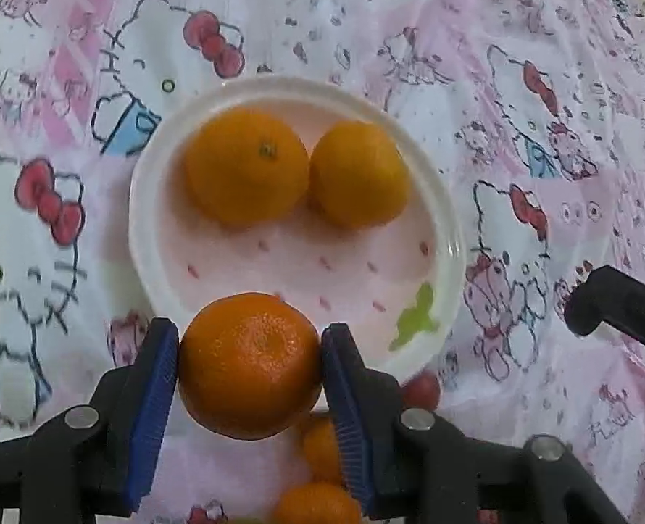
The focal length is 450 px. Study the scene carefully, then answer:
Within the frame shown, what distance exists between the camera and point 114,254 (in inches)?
8.12

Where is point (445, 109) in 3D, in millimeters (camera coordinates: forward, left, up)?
(331, -101, 118)

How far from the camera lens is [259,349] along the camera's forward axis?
11.1 centimetres

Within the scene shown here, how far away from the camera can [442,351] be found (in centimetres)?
27.3

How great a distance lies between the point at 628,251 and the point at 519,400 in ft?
0.715

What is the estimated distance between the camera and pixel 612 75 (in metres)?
0.467

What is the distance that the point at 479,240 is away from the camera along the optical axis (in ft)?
0.987

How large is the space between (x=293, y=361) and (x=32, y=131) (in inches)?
7.37

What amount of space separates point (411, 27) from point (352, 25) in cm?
5.5

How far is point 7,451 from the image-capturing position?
0.206ft

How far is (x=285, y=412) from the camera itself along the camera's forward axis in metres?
0.112

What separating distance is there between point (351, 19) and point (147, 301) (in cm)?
26.0

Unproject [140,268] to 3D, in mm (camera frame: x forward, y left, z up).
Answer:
(194, 84, -4)

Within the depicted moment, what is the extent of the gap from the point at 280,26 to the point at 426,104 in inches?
4.94

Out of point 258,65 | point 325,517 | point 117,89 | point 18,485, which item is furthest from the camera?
point 258,65

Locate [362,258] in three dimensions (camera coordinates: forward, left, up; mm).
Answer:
(274, -25, 2)

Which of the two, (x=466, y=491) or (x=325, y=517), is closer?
(x=466, y=491)

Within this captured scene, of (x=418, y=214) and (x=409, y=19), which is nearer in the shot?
(x=418, y=214)

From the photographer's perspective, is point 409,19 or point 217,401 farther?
point 409,19

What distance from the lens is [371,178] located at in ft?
0.782

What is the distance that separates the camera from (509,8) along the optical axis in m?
0.399

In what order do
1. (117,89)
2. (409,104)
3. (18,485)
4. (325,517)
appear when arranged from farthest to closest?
(409,104), (117,89), (325,517), (18,485)
